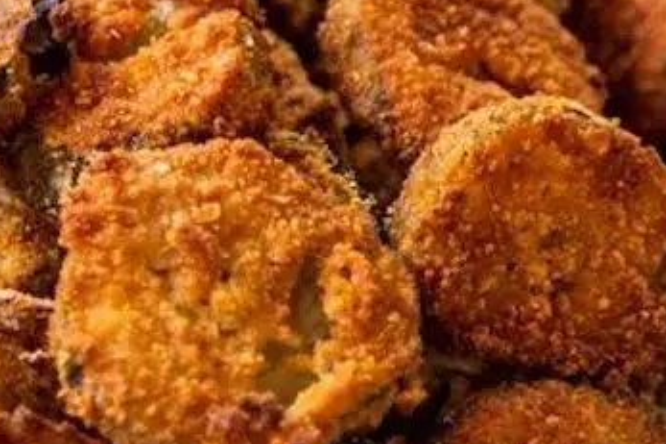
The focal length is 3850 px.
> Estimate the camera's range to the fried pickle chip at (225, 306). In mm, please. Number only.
428
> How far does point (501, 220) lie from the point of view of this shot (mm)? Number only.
438
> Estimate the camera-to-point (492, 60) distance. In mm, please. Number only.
470
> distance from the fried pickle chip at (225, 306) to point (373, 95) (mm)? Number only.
45
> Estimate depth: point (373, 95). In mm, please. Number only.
461
